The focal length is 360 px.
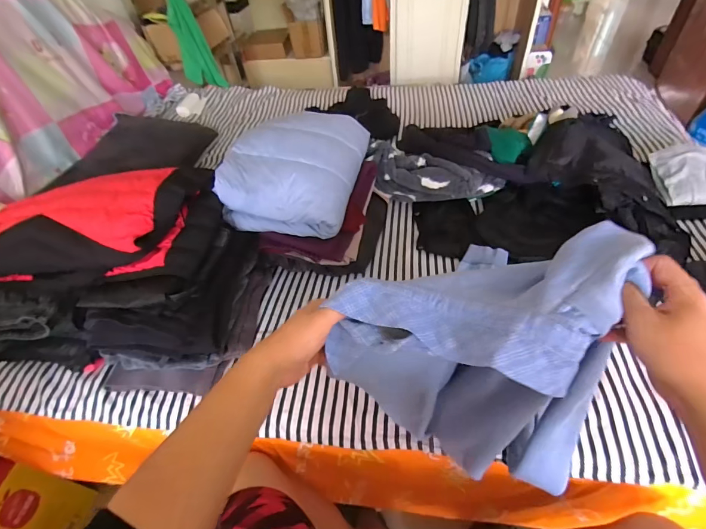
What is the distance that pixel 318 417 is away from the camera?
639 millimetres

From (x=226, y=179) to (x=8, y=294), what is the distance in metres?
0.461

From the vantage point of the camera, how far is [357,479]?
71.3 centimetres

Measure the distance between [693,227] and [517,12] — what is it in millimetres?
1858

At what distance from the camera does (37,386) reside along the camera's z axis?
712mm

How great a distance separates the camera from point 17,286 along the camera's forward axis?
67.8 centimetres

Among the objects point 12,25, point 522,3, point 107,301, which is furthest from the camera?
point 522,3

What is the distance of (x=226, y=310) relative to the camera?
0.697 m

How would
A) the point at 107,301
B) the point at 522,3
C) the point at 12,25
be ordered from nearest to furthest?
1. the point at 107,301
2. the point at 12,25
3. the point at 522,3

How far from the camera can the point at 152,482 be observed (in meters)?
0.286

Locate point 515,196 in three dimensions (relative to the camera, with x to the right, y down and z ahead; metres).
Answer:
(0.455, -0.191, 1.000)

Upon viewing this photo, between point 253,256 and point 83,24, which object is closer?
point 253,256

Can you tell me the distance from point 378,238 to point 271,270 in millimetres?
294

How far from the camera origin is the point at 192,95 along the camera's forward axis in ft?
5.337

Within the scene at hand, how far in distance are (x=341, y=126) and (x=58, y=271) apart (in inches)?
25.41

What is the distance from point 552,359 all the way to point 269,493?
47.5 centimetres

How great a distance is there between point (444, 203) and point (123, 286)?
0.798 metres

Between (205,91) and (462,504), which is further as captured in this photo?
(205,91)

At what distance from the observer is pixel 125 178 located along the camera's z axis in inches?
25.23

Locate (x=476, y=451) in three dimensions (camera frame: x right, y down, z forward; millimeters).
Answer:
(167, 252, 482)

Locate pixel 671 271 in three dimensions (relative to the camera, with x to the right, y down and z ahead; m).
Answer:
(0.293, 0.006, 0.330)

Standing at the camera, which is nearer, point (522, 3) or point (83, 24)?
point (83, 24)

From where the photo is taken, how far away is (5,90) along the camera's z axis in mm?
1036
